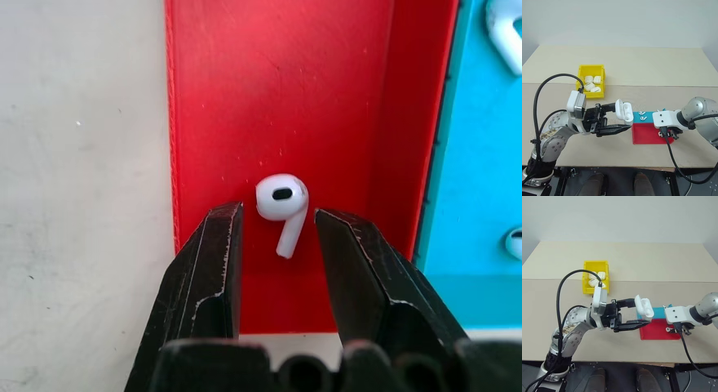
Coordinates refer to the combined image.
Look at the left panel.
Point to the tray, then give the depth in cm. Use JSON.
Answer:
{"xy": [343, 99], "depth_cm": 10.6}

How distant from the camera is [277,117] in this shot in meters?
0.106

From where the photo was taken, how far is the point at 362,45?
0.334 ft

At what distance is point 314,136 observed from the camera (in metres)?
0.108

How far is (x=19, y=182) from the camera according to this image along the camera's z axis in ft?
0.345

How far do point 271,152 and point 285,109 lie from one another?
1.5 centimetres

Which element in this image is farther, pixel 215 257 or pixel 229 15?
pixel 229 15

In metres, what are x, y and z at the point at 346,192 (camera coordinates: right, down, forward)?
(0.032, -0.001, 0.114)

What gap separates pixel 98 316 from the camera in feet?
0.395

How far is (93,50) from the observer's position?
9.6 centimetres

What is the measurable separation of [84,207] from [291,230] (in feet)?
0.232

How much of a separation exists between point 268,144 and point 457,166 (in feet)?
0.223

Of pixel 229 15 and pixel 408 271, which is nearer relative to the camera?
pixel 408 271

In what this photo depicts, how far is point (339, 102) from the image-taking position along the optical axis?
0.106 metres

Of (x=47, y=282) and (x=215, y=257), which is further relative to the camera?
(x=47, y=282)

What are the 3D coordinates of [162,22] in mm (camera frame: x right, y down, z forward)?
(-28, -51, 95)

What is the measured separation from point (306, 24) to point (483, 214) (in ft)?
0.309

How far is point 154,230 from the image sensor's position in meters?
0.112
